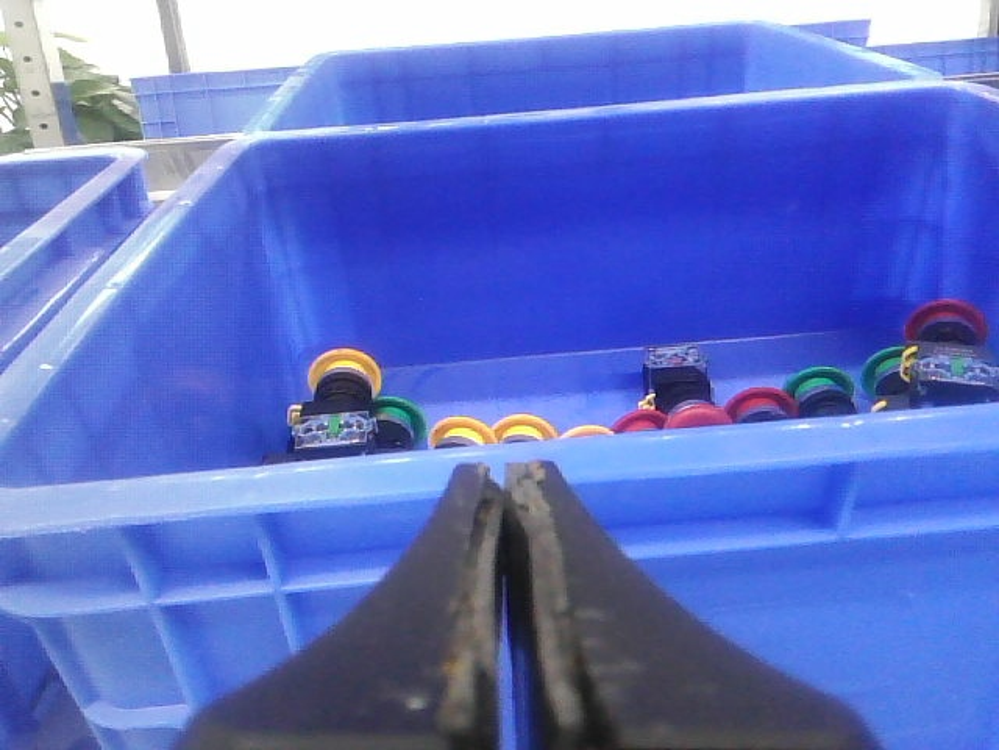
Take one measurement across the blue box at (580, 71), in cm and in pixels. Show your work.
Actual size ≈ 41.6 cm
Edges: (276, 94), (861, 50)
Size in pixels = √((861 − 276)² + (94 − 50)²) = 587 px
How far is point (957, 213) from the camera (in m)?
0.438
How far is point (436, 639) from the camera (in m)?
0.067
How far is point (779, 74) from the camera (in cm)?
65.0
